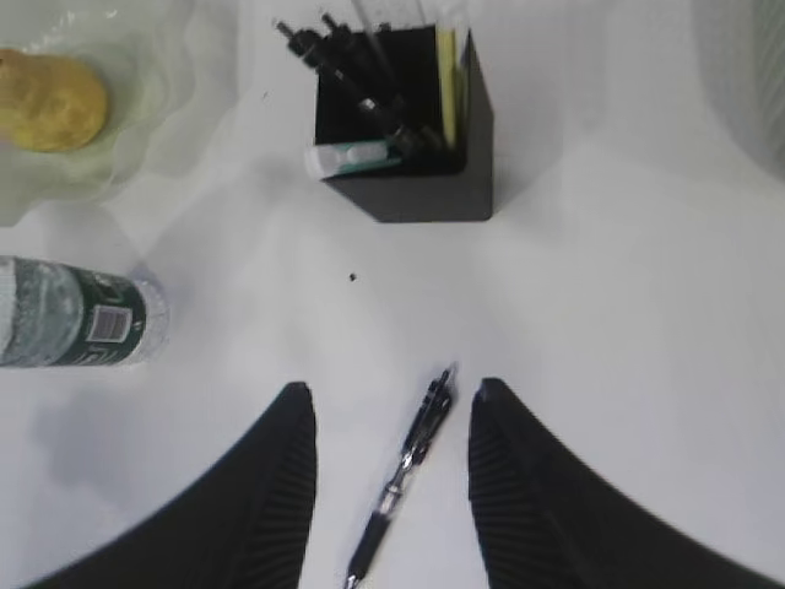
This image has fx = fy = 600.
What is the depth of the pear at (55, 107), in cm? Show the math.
Physical size ≈ 6.3 cm
Opposite edges: (55, 55), (55, 151)
Size in pixels = 151 - 55 = 96 px
Depth = focal length * physical size / size in pixels = 600 * 6.3 / 96 = 39.4 cm
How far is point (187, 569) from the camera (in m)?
0.062
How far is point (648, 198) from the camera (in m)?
0.342
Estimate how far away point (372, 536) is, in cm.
34.7
